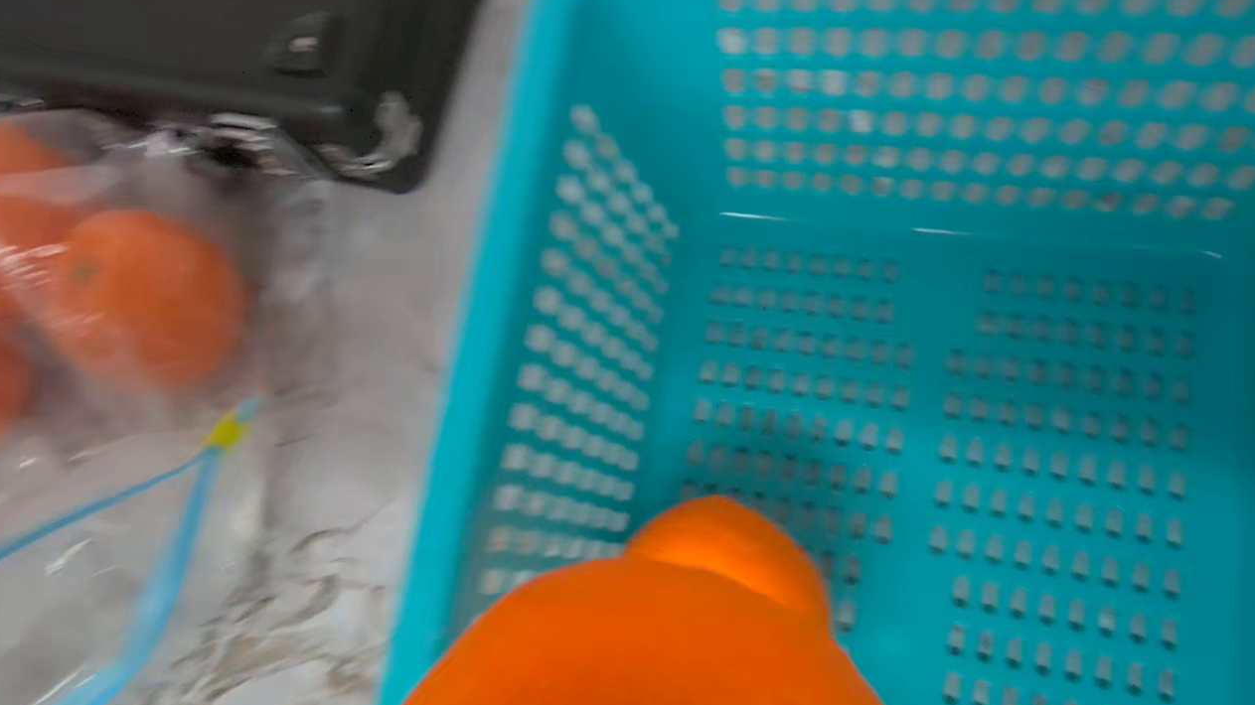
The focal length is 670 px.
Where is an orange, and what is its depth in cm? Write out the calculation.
Pixel: (142, 316)
Endpoints: (100, 378), (188, 230)
Apparent size = sqrt((188 - 100)^2 + (378 - 230)^2) = 172 px
Physical size: about 7.0 cm
Depth = focal length * physical size / apparent size = 670 * 7.0 / 172 = 27.3 cm
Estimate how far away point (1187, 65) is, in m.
0.178
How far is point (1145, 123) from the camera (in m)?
0.196
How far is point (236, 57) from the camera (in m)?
0.266
